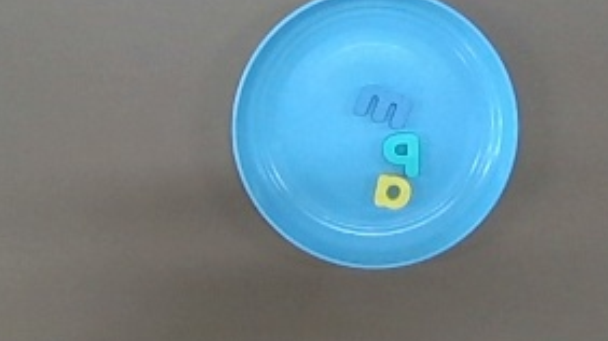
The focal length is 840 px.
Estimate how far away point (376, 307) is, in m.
0.61
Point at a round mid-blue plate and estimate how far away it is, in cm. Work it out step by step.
Location: (376, 108)
Endpoints: (233, 127), (518, 127)
Span in pixels = 518 - 233 = 285 px
True span ~ 19.6 cm
Depth = focal length * true span / span in pixels = 840 * 19.6 / 285 = 57.8 cm
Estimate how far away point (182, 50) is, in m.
0.60
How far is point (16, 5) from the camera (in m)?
0.59
